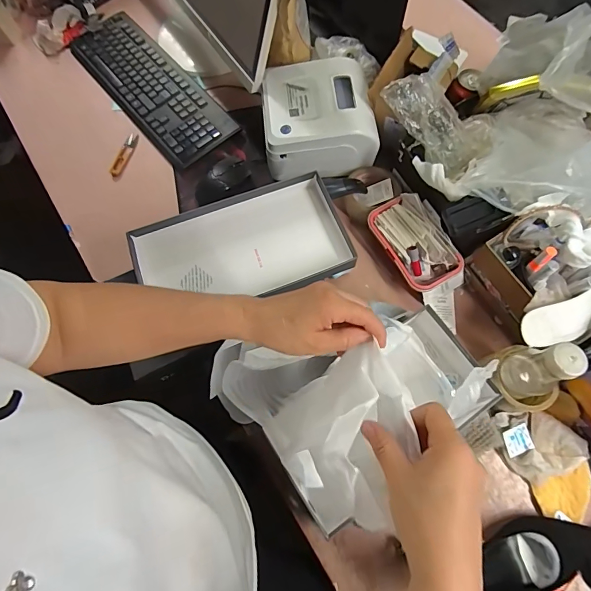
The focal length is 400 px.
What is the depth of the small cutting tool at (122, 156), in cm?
79.1
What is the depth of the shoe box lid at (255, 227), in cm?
61.2
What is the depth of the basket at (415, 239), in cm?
66.9
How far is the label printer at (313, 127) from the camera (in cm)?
72.0
